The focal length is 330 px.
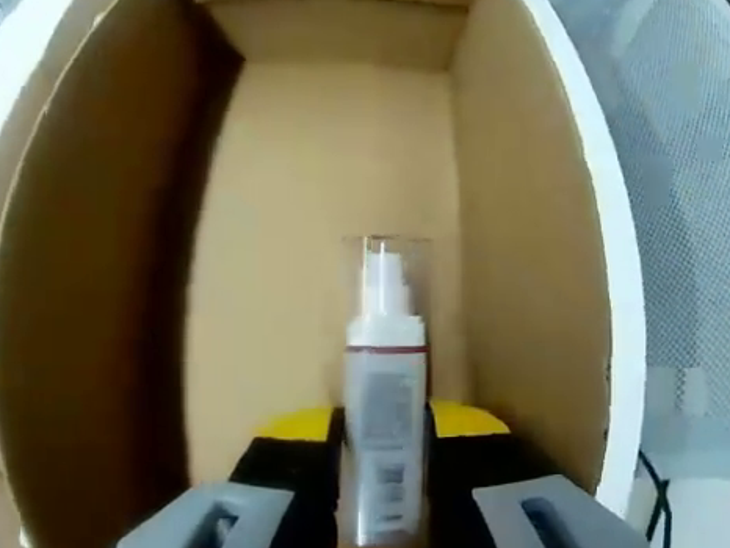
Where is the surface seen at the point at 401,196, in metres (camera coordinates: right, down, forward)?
(0.017, -0.036, 0.149)

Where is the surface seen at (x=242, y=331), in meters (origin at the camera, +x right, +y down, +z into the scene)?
(-0.052, 0.024, 0.133)

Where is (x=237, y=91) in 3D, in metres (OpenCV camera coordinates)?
(-0.074, -0.101, 0.156)

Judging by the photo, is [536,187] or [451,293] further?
[451,293]

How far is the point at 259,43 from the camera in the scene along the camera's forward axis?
14.7cm

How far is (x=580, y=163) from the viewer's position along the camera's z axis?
62mm

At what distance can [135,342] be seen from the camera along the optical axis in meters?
0.11

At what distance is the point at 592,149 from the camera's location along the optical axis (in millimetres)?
168

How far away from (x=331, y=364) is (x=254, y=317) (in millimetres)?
38

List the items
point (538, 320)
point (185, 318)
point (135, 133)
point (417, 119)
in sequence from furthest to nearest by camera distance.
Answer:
1. point (417, 119)
2. point (185, 318)
3. point (135, 133)
4. point (538, 320)

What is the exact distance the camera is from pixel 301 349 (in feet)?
0.43

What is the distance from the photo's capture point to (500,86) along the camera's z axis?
0.332 feet

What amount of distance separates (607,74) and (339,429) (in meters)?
0.33

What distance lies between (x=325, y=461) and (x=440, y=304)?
8.5 centimetres

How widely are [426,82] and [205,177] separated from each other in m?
0.13

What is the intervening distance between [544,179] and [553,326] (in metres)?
0.04

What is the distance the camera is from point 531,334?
8.5cm

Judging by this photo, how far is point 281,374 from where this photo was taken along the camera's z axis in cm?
13.0

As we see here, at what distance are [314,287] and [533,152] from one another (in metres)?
0.10

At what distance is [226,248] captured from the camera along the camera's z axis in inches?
5.47

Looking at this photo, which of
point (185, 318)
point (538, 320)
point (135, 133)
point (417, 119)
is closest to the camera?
point (538, 320)

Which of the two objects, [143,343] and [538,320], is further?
[143,343]

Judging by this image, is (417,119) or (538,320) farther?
(417,119)
